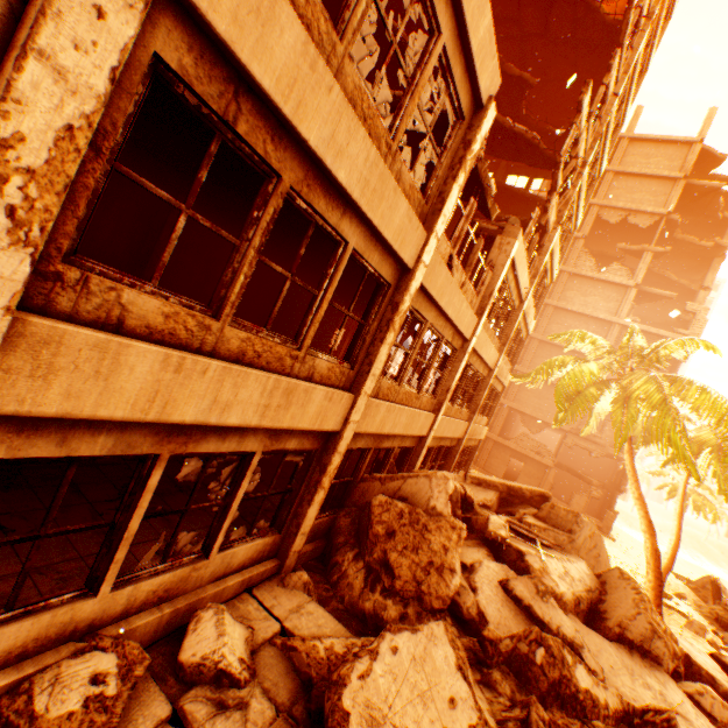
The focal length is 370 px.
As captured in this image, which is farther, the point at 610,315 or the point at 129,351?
the point at 610,315

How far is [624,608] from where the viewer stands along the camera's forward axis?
25.9 ft

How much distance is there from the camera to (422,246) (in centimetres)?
630

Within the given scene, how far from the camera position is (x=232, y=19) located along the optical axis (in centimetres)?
269

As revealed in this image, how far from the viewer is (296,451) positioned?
19.1 feet

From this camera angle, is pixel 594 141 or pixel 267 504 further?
pixel 594 141

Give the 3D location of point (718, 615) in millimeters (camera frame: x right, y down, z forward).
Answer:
(13946, 9909, 14692)

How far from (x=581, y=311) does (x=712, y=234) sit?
15.8 meters

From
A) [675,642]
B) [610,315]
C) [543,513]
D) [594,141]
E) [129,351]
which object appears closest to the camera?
[129,351]

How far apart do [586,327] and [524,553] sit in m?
27.7

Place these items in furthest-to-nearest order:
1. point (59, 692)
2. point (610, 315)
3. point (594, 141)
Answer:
1. point (610, 315)
2. point (594, 141)
3. point (59, 692)

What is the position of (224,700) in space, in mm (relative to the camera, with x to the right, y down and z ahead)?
(-1507, 3630, 4055)

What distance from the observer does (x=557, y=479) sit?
37.8 meters

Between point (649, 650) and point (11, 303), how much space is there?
11.3m

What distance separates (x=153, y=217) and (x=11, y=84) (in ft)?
30.2

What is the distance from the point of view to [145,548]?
529 centimetres

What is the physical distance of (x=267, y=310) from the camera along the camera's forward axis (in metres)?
14.4

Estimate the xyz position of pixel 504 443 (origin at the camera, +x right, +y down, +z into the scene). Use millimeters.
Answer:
(11758, 6608, 31091)

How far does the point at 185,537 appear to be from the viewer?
5878 mm

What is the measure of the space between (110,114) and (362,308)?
13.6m

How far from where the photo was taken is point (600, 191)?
1243 inches

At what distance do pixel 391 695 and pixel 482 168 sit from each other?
28.5ft

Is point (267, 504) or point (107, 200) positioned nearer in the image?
point (267, 504)
